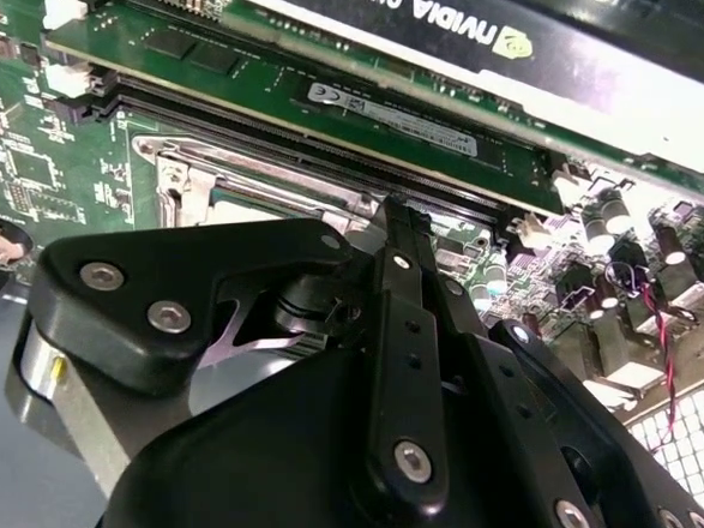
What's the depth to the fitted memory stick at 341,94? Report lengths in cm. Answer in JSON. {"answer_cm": 12.7}
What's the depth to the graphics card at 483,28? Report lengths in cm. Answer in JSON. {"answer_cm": 5.8}
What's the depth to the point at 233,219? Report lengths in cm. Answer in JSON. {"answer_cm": 17.8}
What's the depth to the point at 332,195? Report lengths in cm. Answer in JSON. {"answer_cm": 17.1}
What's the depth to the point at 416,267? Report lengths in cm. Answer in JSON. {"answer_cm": 12.2}
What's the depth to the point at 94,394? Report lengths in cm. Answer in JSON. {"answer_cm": 6.8}
